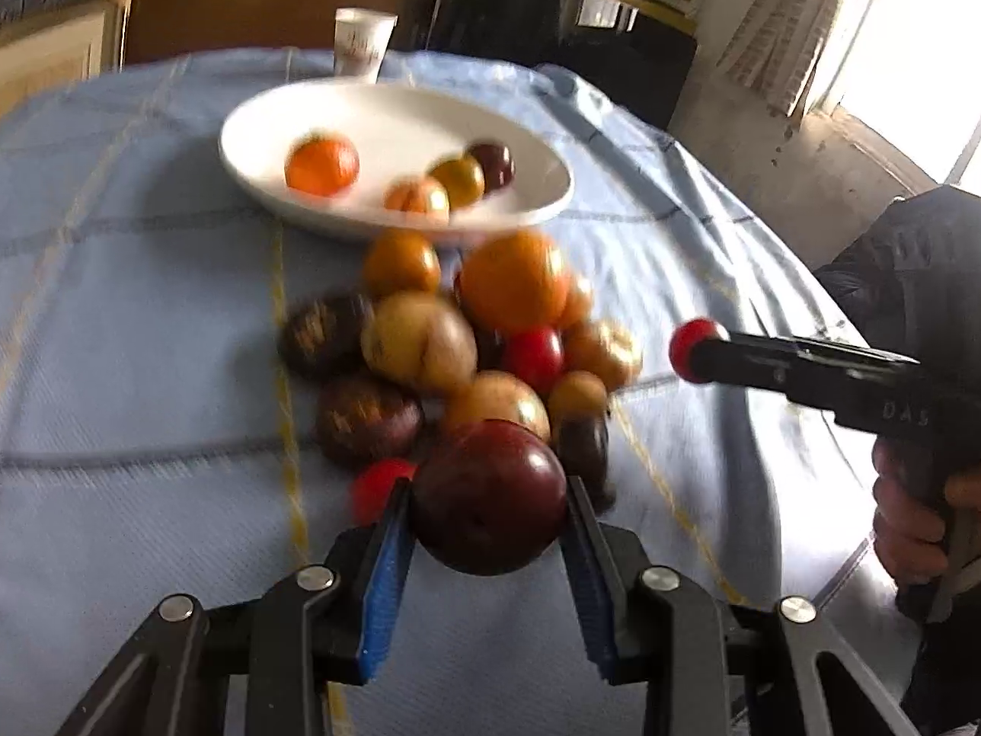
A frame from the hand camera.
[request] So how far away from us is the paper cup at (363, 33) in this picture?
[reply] 16.1 inches
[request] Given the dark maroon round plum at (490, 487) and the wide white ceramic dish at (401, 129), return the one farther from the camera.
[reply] the wide white ceramic dish
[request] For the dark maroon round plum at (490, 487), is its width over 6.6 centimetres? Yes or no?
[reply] no
